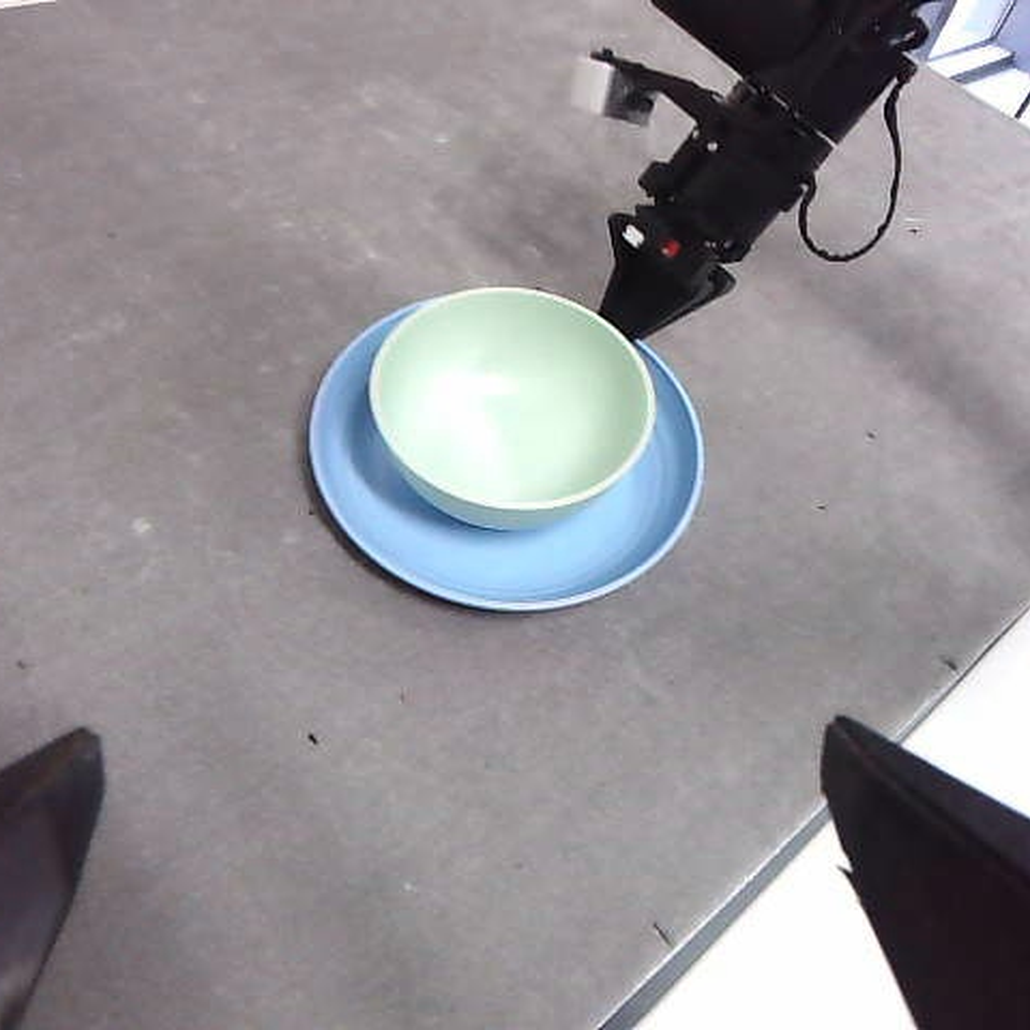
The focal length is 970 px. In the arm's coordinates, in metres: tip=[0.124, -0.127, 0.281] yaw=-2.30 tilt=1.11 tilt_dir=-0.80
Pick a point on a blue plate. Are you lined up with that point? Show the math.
Blue plate: at (649, 526)
Going straight down, the gripper lands: below the image
Gap right in the image ≈ 0.129 m
Gap up in the image ≈ 0.273 m
Image right, in the arm's axes = (cos(yaw), sin(yaw)) = (cos(-2.30), sin(-2.30)) = (-0.666, -0.746)
Image up, in the arm's axes = (-sin(yaw), cos(yaw)) = (0.746, -0.666)
Move = gap right × image right + gap up × image up = 0.129 × (-0.666, -0.746) + 0.273 × (0.746, -0.666) = (0.118, -0.278) m
Goal = tip + move = (0.124, -0.127) + (0.118, -0.278) = (0.242, -0.405) m
Distance to move = √(0.118² + (-0.278)²) = 0.302 m
Lined up (within 0.02 m)? 0.302 ≥ 0.02, so no
